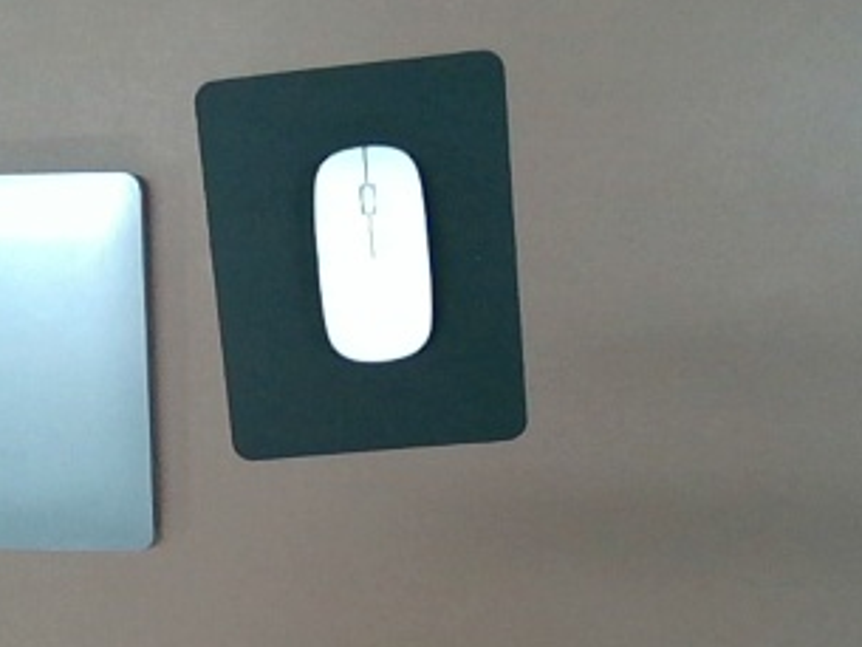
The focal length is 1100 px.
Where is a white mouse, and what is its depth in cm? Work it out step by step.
Location: (371, 187)
Edge pixels: (365, 148), (381, 359)
Size in the image = sqrt((381 - 365)**2 + (359 - 148)**2) = 212 px
Physical size ~ 11.1 cm
Depth = focal length * physical size / size in the image = 1100 * 11.1 / 212 = 57.6 cm
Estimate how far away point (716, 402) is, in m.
0.597
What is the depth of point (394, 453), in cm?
61.4
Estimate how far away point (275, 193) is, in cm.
59.2
